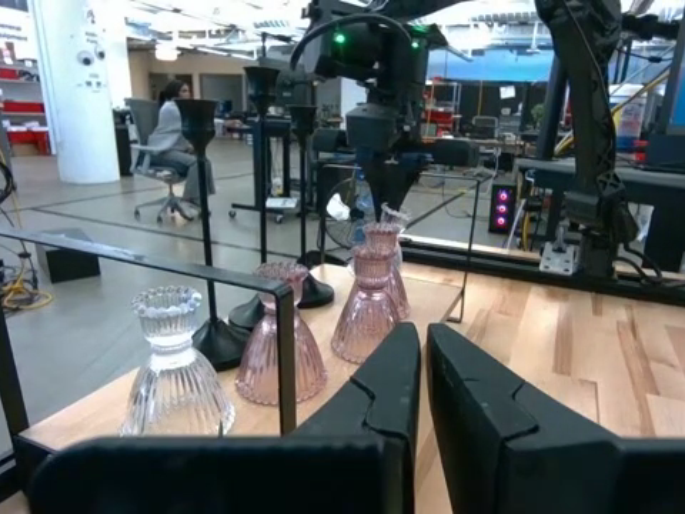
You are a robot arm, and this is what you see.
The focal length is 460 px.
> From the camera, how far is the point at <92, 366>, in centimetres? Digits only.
182.4
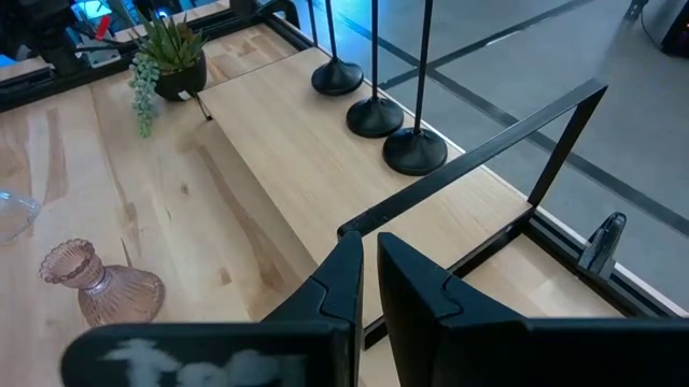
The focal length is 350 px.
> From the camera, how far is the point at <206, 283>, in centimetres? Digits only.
35.1
